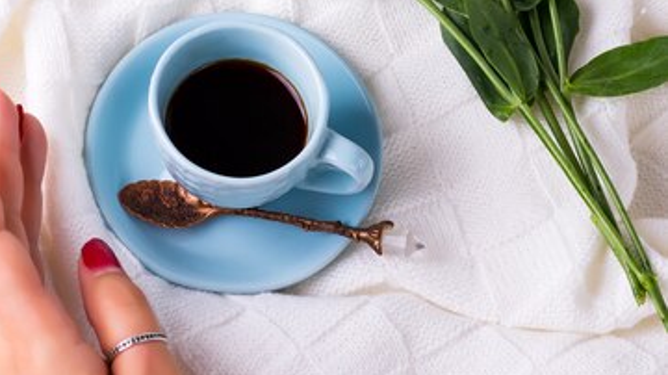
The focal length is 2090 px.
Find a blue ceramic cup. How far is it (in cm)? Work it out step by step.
Position in the image: (307, 82)
Opposite edges: (169, 47), (353, 193)
Apparent span = √((353 - 169)² + (193 - 47)²) = 235 px
Physical span ≈ 11.2 cm
Depth = focal length · physical span / apparent span = 2090 · 11.2 / 235 = 99.6 cm
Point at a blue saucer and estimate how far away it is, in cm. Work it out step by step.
Position in the image: (229, 234)
Opposite edges: (88, 142), (362, 219)
Apparent span = √((362 - 88)² + (219 - 142)²) = 285 px
Physical span ≈ 13.9 cm
Depth = focal length · physical span / apparent span = 2090 · 13.9 / 285 = 101.9 cm
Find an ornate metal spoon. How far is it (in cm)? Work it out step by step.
Position in the image: (199, 210)
Opposite edges: (119, 195), (381, 234)
Apparent span = √((381 - 119)² + (234 - 195)²) = 265 px
Physical span ≈ 12.7 cm
Depth = focal length · physical span / apparent span = 2090 · 12.7 / 265 = 100.2 cm
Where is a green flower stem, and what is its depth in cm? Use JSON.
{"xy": [581, 162], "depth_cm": 103.1}
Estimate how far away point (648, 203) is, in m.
1.070
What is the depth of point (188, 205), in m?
1.004
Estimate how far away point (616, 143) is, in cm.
103.5
